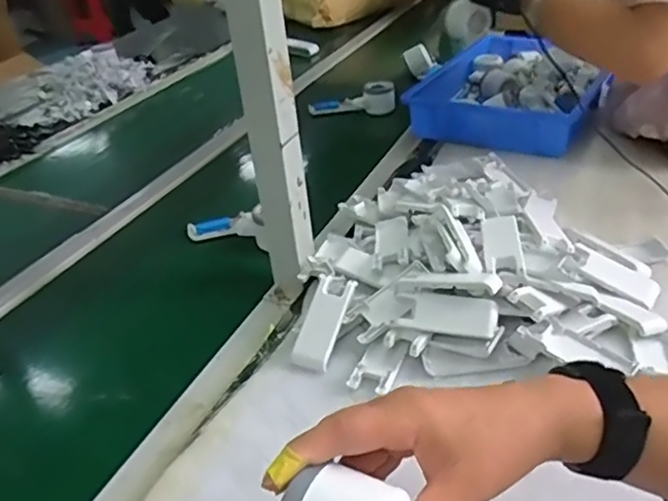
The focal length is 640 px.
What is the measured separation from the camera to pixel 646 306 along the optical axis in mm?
658

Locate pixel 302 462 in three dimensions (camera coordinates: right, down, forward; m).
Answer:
(-0.015, 0.103, 0.311)

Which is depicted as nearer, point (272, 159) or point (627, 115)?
point (272, 159)

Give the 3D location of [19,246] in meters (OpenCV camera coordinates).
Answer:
(-0.465, -0.007, 0.945)

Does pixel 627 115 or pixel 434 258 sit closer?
pixel 434 258

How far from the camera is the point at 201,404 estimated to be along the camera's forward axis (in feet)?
2.035

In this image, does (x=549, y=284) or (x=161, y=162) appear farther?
(x=161, y=162)

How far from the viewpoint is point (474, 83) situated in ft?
3.854

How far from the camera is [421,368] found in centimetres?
62.2

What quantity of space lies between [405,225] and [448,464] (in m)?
0.458

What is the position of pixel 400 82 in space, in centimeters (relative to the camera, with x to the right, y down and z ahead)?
(19.3, -48.4, 184.6)

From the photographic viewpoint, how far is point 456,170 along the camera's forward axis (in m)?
0.925

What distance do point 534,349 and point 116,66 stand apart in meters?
1.157

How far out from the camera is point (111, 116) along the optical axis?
127.4cm

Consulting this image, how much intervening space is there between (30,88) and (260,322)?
96.5 cm

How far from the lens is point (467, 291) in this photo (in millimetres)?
627

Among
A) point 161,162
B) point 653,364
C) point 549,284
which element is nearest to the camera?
point 653,364

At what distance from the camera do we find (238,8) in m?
0.585

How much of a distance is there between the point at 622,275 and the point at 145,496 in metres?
0.518

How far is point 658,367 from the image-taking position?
58.0 centimetres

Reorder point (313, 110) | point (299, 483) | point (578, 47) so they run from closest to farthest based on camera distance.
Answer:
1. point (299, 483)
2. point (578, 47)
3. point (313, 110)

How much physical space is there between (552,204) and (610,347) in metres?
0.280

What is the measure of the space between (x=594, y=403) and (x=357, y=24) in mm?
1496
